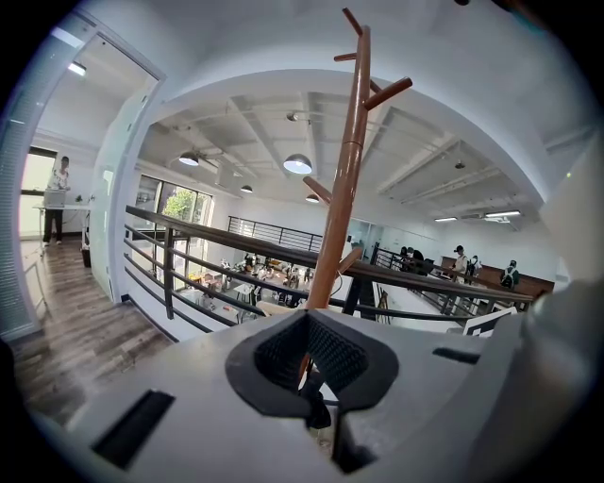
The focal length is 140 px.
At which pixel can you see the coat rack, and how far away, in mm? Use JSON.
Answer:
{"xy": [342, 190], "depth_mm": 183}

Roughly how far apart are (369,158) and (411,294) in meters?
4.19

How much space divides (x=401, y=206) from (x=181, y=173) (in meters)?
8.40

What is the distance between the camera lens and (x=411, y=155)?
2984 mm

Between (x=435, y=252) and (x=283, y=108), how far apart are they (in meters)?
7.59

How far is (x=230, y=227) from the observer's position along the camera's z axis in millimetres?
6669

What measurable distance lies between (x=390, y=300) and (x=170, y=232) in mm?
5411

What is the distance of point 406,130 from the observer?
7.552 ft

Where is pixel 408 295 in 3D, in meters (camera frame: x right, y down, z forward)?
(2.946, 1.560, 3.337)

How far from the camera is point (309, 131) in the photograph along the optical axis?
9.868 feet

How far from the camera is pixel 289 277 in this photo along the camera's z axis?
19.518 feet

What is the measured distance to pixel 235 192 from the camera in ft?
18.94

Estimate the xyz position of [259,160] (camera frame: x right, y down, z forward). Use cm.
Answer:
(-166.3, -300.5, 485.2)

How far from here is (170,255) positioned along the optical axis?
0.87 meters

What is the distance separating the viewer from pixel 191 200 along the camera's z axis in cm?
486.0

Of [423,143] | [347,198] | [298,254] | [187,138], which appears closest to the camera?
[347,198]

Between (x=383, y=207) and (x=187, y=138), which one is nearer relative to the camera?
(x=187, y=138)

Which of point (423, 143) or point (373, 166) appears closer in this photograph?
point (423, 143)
